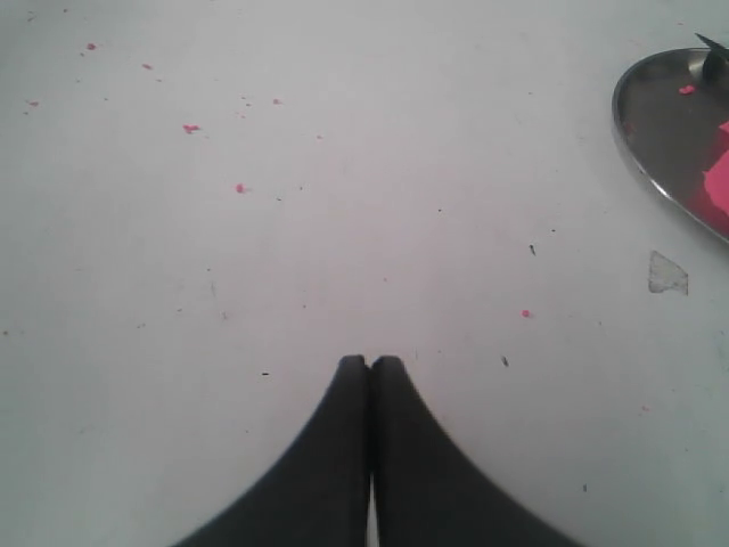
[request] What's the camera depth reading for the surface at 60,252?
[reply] 27.1 centimetres or so.
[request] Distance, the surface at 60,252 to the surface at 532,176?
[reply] 26.5 centimetres or so.
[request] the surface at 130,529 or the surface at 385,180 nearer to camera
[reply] The surface at 130,529, by the look of it.
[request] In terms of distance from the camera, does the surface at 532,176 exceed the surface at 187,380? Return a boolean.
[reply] true
